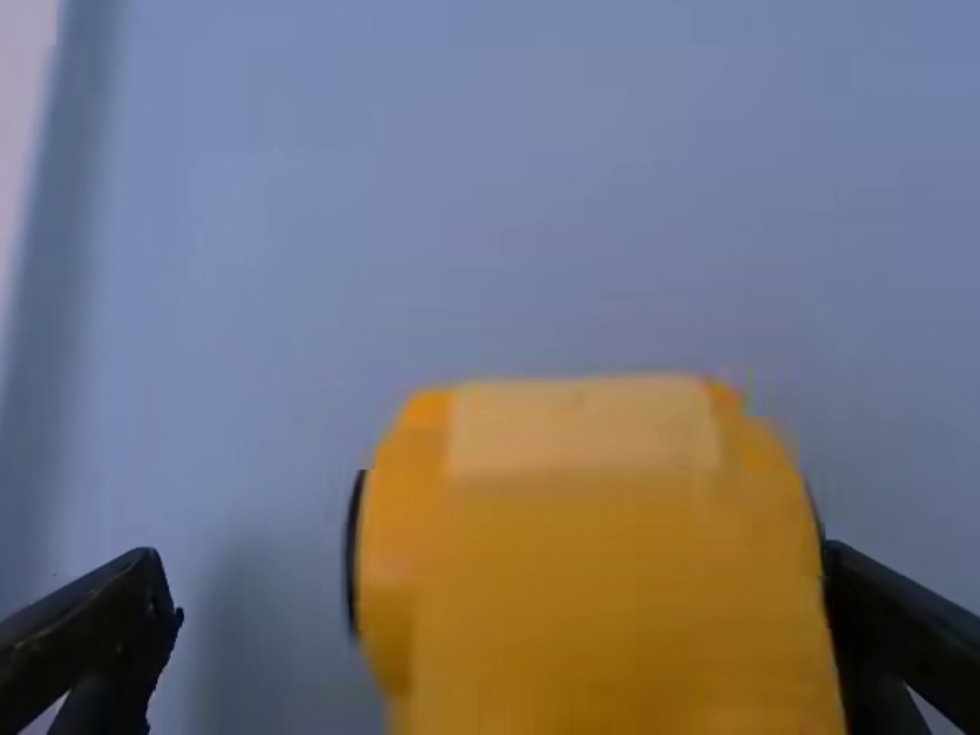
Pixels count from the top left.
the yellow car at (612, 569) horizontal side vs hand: Right.
